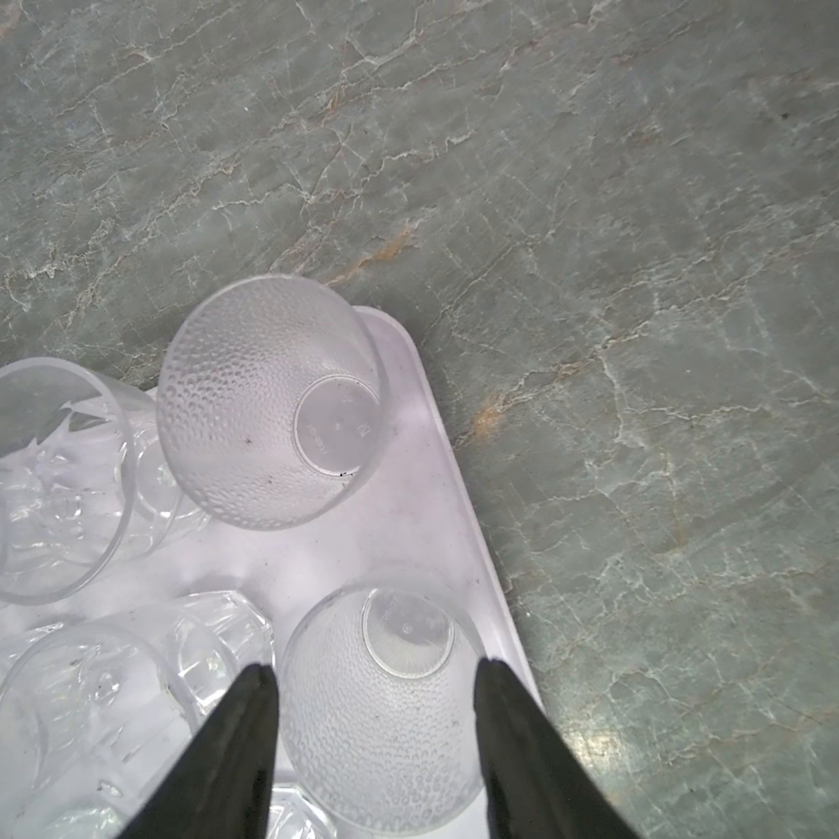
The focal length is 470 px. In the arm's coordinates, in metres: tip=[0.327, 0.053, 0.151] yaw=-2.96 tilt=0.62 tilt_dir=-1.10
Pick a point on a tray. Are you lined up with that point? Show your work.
Tray: pixel (442, 509)
Going straight down, the gripper lands at: (424, 562)
Gap right in the picture ≈ 0.010 m
Gap up in the picture ≈ 0.025 m
Picture right, in the arm's axes = (cos(yaw), sin(yaw)) = (cos(-2.96), sin(-2.96)) = (-0.984, -0.181)
Picture up, in the arm's axes = (-sin(yaw), cos(yaw)) = (0.181, -0.984)
Move = gap right × picture right + gap up × picture up = 0.010 × (-0.984, -0.181) + 0.025 × (0.181, -0.984) = (-0.005, -0.026) m
Goal = tip + move = (0.327, 0.053) + (-0.005, -0.026) = (0.322, 0.027) m
Distance to move = √((-0.005)² + (-0.026)²) = 0.026 m
Lined up (within 0.02 m)? 0.026 ≥ 0.02, so no
